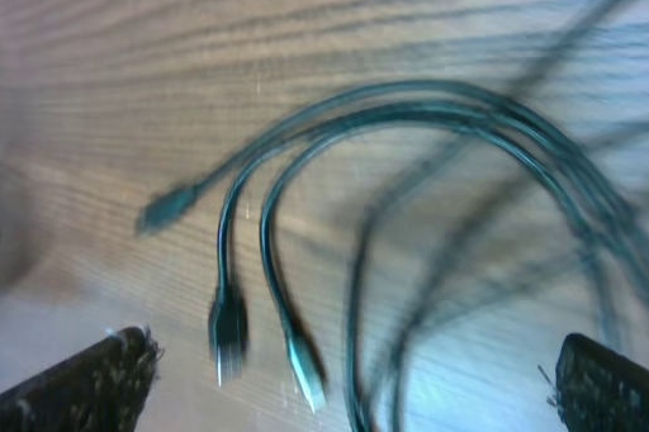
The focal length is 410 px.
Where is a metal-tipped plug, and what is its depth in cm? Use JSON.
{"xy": [303, 357], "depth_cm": 17.5}
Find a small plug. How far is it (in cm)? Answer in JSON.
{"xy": [227, 316], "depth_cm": 18.8}
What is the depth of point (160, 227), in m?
0.197
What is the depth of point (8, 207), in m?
0.239
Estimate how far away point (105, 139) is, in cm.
20.3
